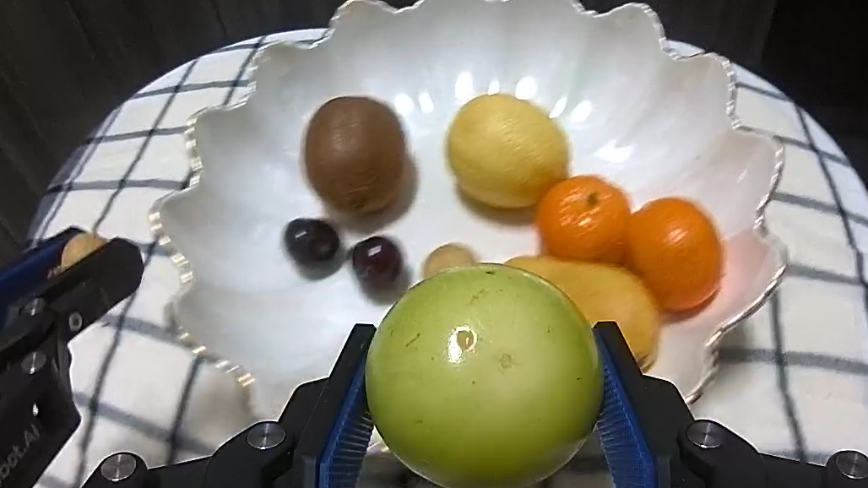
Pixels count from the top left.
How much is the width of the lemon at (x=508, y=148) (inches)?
2.3
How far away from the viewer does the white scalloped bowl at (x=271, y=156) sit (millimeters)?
276
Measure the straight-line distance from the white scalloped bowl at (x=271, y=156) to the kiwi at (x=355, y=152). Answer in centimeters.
6.6
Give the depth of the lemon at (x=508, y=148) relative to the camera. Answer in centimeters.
23.6
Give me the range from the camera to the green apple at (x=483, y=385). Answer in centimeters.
8.2
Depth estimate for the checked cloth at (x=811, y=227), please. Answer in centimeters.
25.9
